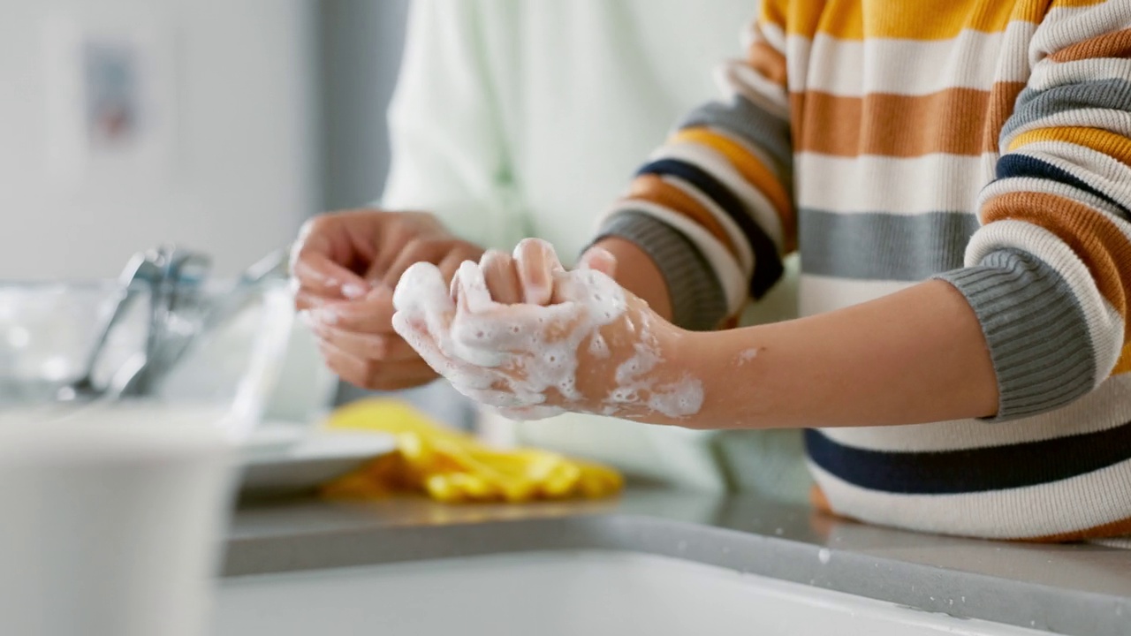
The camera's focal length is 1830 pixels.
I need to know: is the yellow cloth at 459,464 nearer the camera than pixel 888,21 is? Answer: no
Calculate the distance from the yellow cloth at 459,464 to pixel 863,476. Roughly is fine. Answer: roughly 32 centimetres
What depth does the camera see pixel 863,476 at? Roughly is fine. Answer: roughly 100 centimetres
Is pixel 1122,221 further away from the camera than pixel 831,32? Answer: no
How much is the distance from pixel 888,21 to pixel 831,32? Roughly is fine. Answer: roughly 5 centimetres
